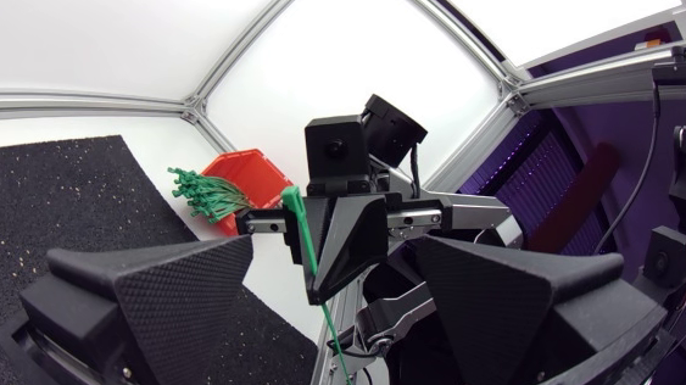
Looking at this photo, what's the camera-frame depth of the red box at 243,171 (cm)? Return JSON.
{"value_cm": 68.1}
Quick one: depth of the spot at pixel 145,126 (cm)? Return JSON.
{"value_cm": 55.4}
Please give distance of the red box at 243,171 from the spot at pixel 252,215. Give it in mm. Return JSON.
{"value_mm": 508}
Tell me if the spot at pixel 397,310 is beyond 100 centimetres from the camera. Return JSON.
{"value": false}
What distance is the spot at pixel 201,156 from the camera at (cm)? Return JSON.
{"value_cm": 69.0}
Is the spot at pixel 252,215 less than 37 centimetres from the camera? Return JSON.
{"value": true}
